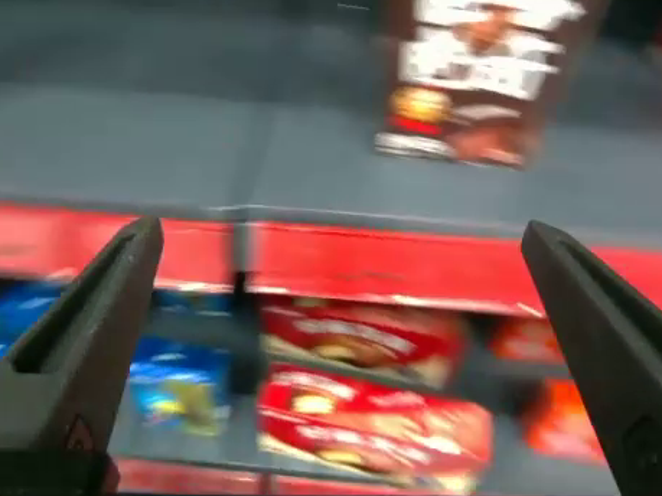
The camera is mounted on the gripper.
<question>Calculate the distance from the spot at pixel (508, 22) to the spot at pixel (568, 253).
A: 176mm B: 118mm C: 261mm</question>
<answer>A</answer>
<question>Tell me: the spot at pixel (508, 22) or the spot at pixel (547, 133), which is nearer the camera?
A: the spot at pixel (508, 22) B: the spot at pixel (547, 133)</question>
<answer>A</answer>
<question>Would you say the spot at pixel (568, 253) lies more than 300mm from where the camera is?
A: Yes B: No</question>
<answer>B</answer>
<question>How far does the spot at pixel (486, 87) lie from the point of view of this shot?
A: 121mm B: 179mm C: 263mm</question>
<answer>C</answer>
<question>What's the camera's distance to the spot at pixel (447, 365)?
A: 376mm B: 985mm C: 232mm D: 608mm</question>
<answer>D</answer>
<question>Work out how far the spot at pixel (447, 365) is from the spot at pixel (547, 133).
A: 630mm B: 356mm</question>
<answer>B</answer>
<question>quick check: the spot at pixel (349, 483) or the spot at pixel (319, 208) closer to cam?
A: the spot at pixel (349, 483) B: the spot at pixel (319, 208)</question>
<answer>B</answer>
